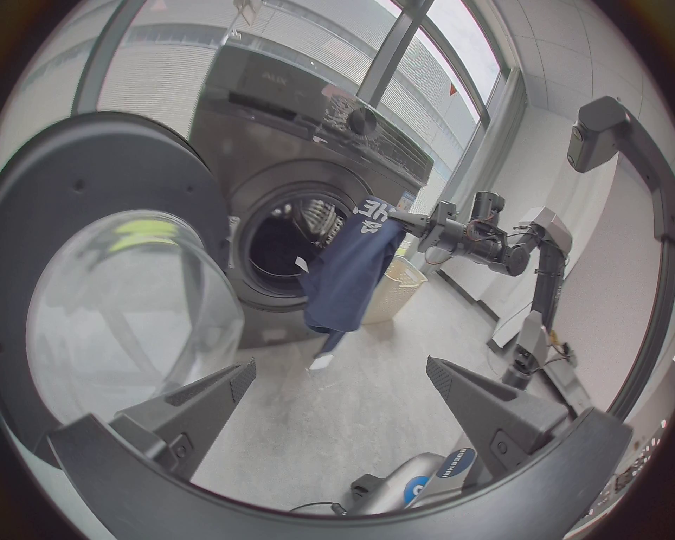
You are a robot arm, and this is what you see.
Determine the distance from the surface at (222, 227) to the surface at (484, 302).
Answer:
Approx. 2.900 meters.
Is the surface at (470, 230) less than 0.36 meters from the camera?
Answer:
Yes.
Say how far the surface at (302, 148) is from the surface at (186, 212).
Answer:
Approx. 0.231 meters.
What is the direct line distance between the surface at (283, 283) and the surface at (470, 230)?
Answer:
Approx. 0.503 meters.
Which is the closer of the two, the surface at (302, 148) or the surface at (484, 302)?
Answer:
The surface at (302, 148).
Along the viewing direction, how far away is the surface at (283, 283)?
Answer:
Approx. 0.558 meters.
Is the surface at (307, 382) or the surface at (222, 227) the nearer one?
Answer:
The surface at (222, 227).
